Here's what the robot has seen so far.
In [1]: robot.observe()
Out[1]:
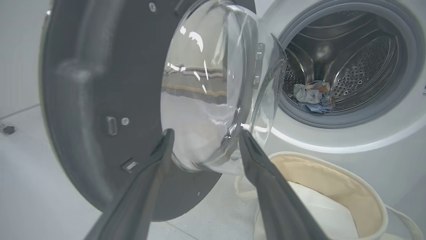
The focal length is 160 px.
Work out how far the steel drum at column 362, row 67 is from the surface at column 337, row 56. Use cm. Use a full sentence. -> Taking depth into account, the steel drum at column 362, row 67 and the surface at column 337, row 56 are 10.1 cm apart.
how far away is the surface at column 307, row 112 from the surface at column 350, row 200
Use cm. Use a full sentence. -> Measured point to point, the surface at column 350, row 200 and the surface at column 307, row 112 are 28.4 cm apart.
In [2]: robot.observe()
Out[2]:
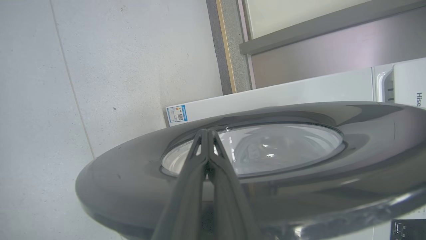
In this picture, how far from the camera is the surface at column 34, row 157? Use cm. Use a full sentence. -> The estimated depth of the surface at column 34, row 157 from the camera is 38.8 cm.
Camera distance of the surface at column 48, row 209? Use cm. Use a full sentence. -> The camera's distance to the surface at column 48, row 209 comes out to 39.6 cm.
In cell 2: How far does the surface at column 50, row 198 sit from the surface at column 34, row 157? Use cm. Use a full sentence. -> Measured point to point, the surface at column 34, row 157 and the surface at column 50, row 198 are 11.8 cm apart.
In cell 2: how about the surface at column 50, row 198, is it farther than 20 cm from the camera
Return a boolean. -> true
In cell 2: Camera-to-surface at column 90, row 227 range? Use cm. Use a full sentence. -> Measured from the camera, the surface at column 90, row 227 is 47.5 cm away.
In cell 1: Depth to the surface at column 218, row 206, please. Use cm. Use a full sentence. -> The estimated depth of the surface at column 218, row 206 from the camera is 58.3 cm.
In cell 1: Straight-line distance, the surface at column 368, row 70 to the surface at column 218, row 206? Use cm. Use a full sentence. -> Measured in 3D, the distance from the surface at column 368, row 70 to the surface at column 218, row 206 is 77.7 cm.
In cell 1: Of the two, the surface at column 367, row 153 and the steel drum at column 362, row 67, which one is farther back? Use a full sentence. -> Of the surface at column 367, row 153 and the steel drum at column 362, row 67, the one farther from the camera is the steel drum at column 362, row 67.
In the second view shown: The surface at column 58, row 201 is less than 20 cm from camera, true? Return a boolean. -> false
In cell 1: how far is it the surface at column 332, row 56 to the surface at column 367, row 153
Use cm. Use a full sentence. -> Between the surface at column 332, row 56 and the surface at column 367, row 153, the distance is 41.5 cm.
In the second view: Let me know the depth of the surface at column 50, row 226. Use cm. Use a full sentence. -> The z-distance from the camera to the surface at column 50, row 226 is 39.1 cm.
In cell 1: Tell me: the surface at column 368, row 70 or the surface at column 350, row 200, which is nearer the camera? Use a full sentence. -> Of the surface at column 350, row 200 and the surface at column 368, row 70, the one nearer the lens is the surface at column 350, row 200.
